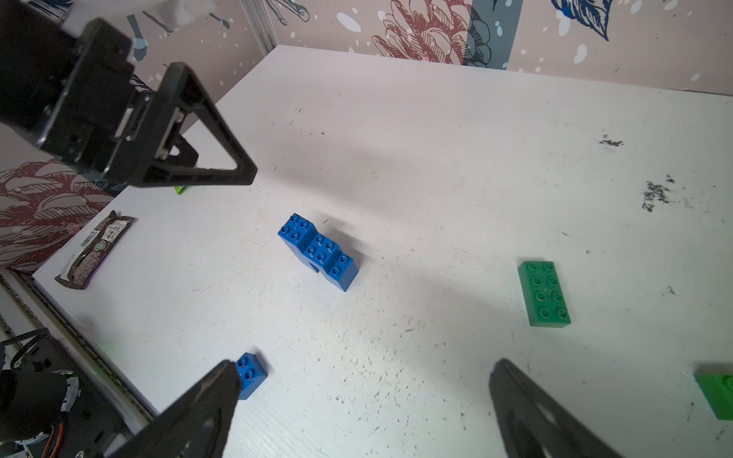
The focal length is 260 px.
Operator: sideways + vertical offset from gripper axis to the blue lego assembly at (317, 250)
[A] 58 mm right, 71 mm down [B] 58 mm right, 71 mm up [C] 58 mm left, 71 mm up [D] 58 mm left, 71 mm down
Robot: D
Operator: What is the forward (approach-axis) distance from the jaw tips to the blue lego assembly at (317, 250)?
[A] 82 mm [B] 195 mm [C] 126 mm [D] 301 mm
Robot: B
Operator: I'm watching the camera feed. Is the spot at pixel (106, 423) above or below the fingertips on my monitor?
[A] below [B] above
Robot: A
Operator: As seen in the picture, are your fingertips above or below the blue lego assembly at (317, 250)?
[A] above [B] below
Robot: B
